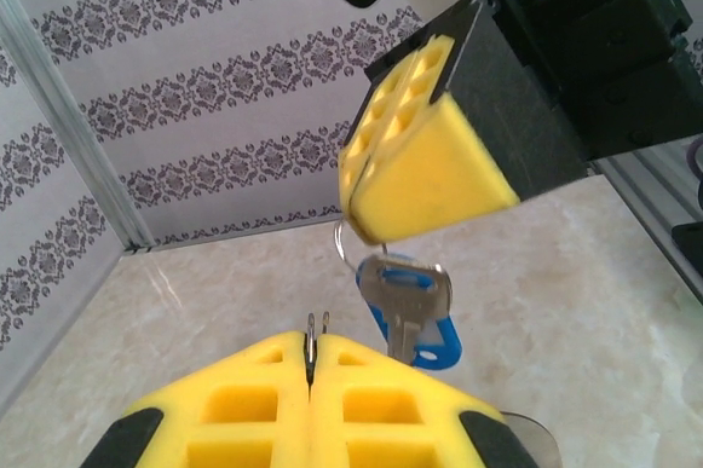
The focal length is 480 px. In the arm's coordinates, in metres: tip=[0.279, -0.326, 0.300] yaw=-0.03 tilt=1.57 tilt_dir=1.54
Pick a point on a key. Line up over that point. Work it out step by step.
Key: at (411, 318)
Where the gripper would land: below the picture
Offset right in the picture ≈ 0.021 m
Offset up in the picture ≈ 0.038 m
Picture right, in the arm's axes = (cos(yaw), sin(yaw)) = (cos(-0.03), sin(-0.03)) = (1.000, -0.030)
Picture up, in the arm's axes = (-sin(yaw), cos(yaw)) = (0.030, 1.000)
Move = offset right × picture right + offset up × picture up = 0.021 × (1.000, -0.030) + 0.038 × (0.030, 1.000) = (0.022, 0.037) m
New position = tip + move = (0.279, -0.326) + (0.022, 0.037) = (0.301, -0.289) m
Length of the move = √(0.022² + 0.037²) = 0.043 m
Lined up before the move (within 0.02 m)? 0.043 ≥ 0.02, so no
